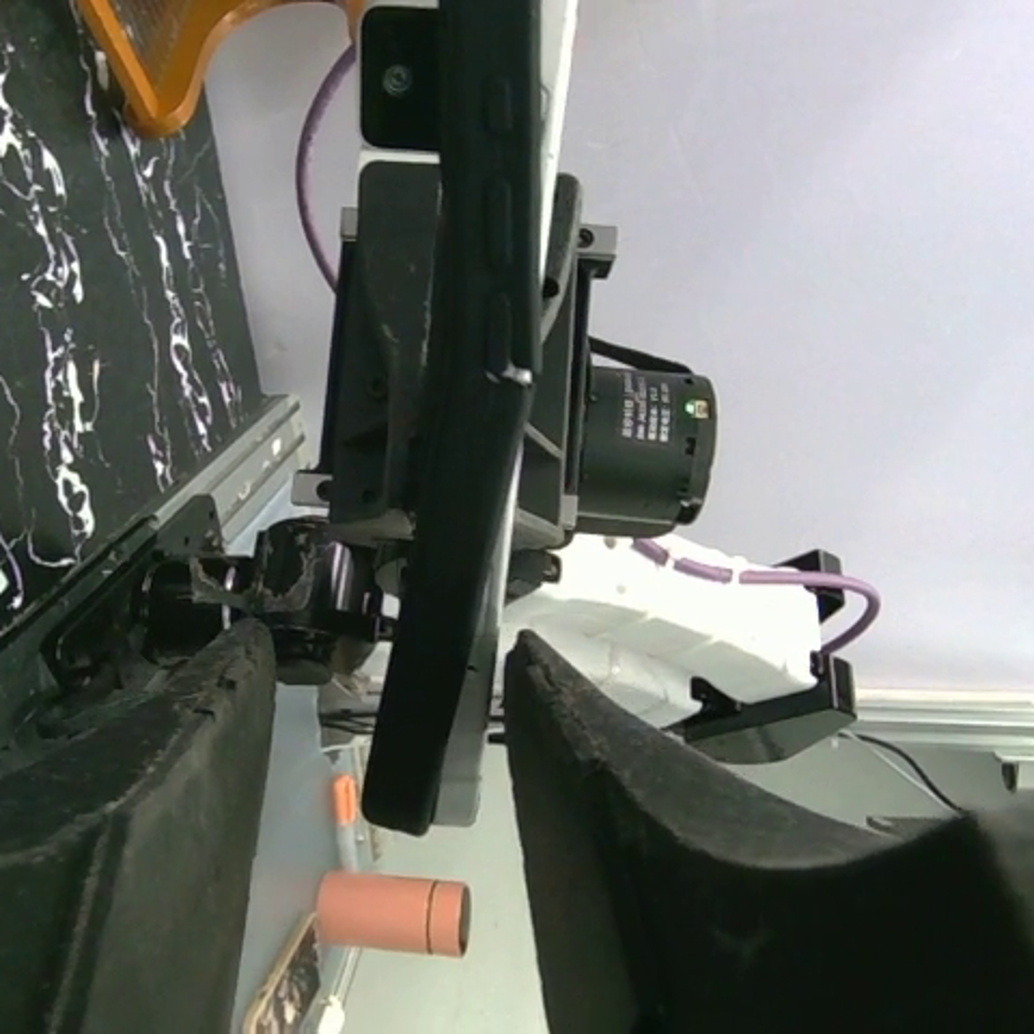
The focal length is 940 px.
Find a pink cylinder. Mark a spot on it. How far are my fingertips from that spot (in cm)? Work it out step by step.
Where the fingertips would meet: pixel (384, 637), depth ≈ 14.9 cm
Pink cylinder: pixel (393, 914), depth ≈ 83.4 cm
Ahead = object depth - fingertip depth = 83.4 - 14.9 = 68.5 cm
Right of the fingertips ≈ -0.3 cm
Down from the fingertips ≈ 33.1 cm
Straight-line distance = √(ahead² + right² + down²) = √(68.5² + (-0.3)² + 33.1²) = 76.1 cm
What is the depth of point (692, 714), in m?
0.523
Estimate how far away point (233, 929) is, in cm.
10.3
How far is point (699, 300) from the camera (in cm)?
68.2
